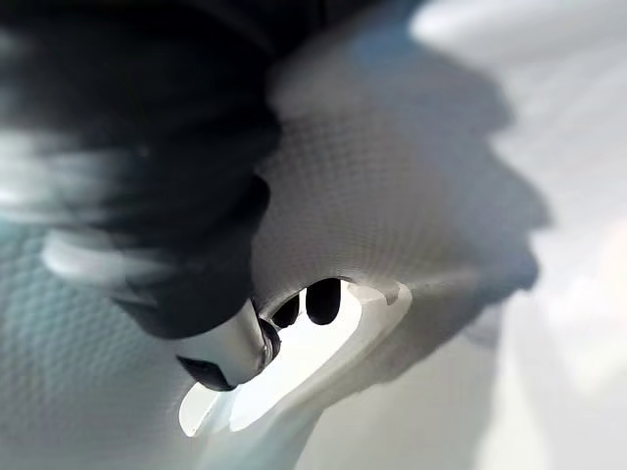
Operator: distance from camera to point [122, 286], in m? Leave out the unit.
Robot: 0.045
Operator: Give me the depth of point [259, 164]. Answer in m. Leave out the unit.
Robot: 0.060
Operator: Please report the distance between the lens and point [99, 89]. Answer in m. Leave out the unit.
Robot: 0.040
